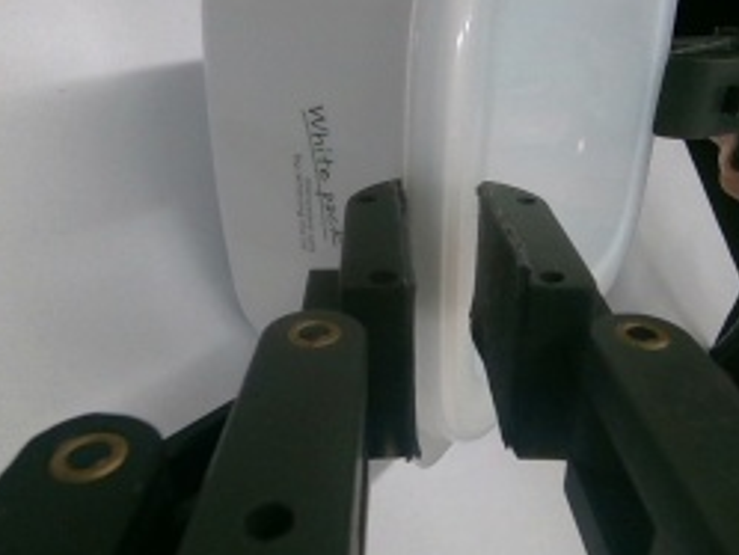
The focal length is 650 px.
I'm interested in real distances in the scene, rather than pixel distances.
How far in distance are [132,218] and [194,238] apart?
1.6 centimetres

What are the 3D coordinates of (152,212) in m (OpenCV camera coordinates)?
(-0.051, -0.015, 0.153)

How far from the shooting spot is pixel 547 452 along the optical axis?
89 millimetres

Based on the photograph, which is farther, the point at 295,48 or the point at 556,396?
the point at 295,48

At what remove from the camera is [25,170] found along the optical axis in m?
0.135

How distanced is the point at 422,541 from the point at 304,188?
4.43 inches

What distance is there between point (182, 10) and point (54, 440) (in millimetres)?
144

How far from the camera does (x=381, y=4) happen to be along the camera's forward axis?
0.113 metres

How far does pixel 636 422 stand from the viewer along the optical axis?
6.2 centimetres

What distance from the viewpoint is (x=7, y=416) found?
12.2cm

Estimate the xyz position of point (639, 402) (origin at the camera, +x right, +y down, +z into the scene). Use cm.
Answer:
(2.7, 1.2, 6.3)

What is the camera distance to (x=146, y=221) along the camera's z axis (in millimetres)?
152

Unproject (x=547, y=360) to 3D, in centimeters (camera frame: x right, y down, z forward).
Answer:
(2.3, 1.1, 8.3)

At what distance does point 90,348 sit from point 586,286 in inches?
4.02

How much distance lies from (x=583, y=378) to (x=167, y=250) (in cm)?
10.7

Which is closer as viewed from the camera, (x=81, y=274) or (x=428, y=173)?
(x=428, y=173)

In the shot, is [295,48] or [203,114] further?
[203,114]

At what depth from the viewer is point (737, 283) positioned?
48.3 cm

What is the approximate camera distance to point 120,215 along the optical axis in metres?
0.147

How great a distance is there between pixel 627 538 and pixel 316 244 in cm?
8.9

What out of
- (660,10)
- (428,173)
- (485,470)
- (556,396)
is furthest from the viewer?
(485,470)

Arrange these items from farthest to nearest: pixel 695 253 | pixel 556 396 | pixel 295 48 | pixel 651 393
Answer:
pixel 695 253, pixel 295 48, pixel 556 396, pixel 651 393

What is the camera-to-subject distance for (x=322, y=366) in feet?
0.234
